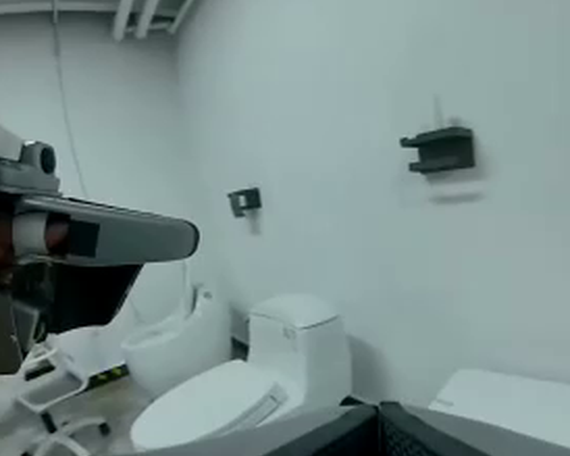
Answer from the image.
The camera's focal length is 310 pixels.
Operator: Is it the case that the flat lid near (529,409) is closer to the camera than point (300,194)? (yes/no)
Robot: Yes.
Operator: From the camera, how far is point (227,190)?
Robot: Approximately 191.3 cm.
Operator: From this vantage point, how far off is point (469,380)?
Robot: Approximately 60.3 cm.
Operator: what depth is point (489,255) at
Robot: Approximately 68.2 cm.
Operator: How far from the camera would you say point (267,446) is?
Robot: Approximately 7.4 cm.
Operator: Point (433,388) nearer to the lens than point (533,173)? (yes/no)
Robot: No.
